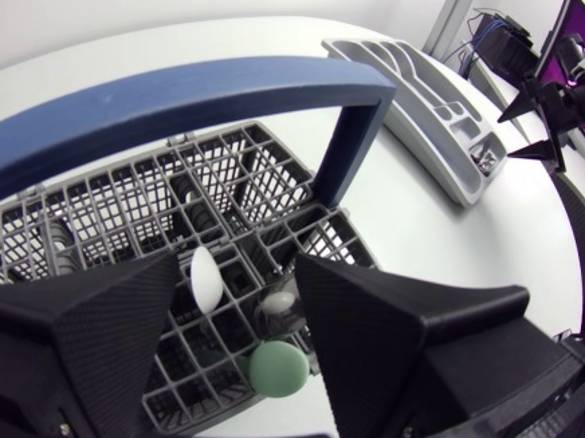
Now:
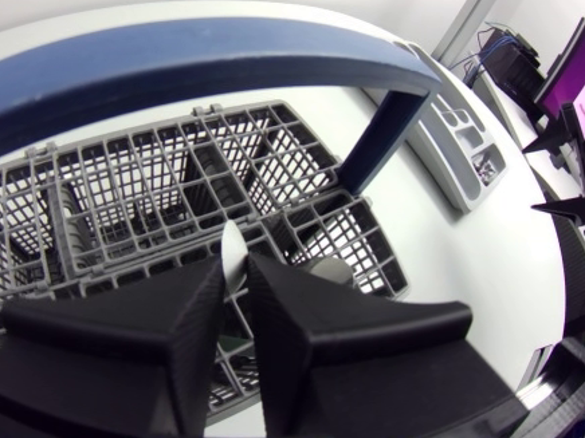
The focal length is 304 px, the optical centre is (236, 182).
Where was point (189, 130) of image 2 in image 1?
[166, 160]
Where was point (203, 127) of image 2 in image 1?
[177, 157]
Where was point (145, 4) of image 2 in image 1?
[131, 33]
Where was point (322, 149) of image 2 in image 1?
[297, 165]
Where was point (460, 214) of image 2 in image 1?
[462, 209]
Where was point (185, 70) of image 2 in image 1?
[89, 137]
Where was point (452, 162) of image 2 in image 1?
[449, 157]
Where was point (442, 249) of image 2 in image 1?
[445, 247]
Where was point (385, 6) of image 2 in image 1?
[371, 6]
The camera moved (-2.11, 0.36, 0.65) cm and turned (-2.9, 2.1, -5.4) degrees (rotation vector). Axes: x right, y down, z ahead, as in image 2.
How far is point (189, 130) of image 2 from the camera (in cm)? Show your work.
In image 1: (166, 160)
Lens distortion: small
Corrected for the turn = (166, 160) rotated by (2.9, -2.1, 5.4) degrees = (157, 137)
Disparity in x = 157 - 189 = -32 px
Pixels from centre = 157 - 236 = -79 px
Depth = (focal length * move right - pixels from centre * move ahead) / disparity = (304 * (-2.11) - (-79) * 0.65) / (-32) = (-641.44 - (-51.35)) / (-32) = -590.09 / (-32) = 18.4 cm
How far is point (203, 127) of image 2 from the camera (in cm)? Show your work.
In image 1: (177, 157)
Lens distortion: small
Corrected for the turn = (177, 157) rotated by (2.9, -2.1, 5.4) degrees = (168, 135)
Disparity in x = 168 - 203 = -35 px
Pixels from centre = 168 - 236 = -68 px
Depth = (focal length * move right - pixels from centre * move ahead) / disparity = (304 * (-2.11) - (-68) * 0.65) / (-35) = (-641.44 - (-44.2)) / (-35) = -597.24 / (-35) = 17.1 cm
